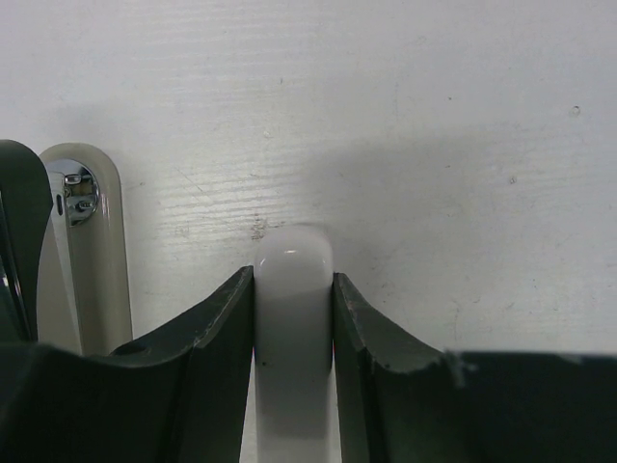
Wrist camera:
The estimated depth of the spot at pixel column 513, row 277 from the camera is 17 centimetres.
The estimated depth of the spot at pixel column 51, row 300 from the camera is 13 centimetres.
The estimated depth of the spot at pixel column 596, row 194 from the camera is 16 centimetres.
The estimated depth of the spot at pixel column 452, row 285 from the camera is 17 centimetres.
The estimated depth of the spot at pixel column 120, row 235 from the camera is 17 centimetres.
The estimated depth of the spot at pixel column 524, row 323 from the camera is 17 centimetres.
